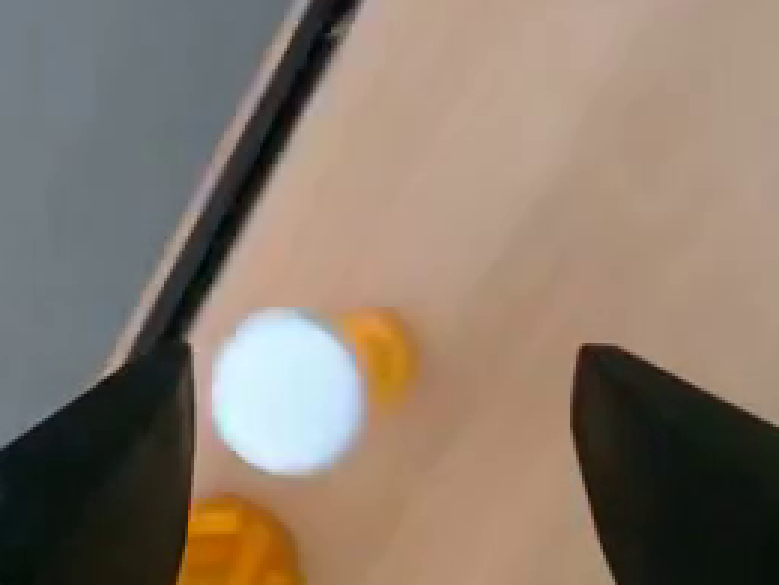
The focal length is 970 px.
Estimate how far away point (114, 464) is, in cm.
7.7
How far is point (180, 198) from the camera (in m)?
1.217
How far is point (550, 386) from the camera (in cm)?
20.4
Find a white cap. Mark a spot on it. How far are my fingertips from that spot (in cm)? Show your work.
Where the fingertips would meet: pixel (382, 402), depth ≈ 11.0 cm
White cap: pixel (288, 377), depth ≈ 15.7 cm
Forward = object depth - fingertip depth = 15.7 - 11.0 = 4.7 cm
Right of the fingertips ≈ -1.1 cm
Down from the fingertips ≈ 0.4 cm
Straight-line distance = sqrt(forward^2 + right^2 + down^2) = sqrt(4.7^2 + (-1.1)^2 + 0.4^2) = 4.8 cm
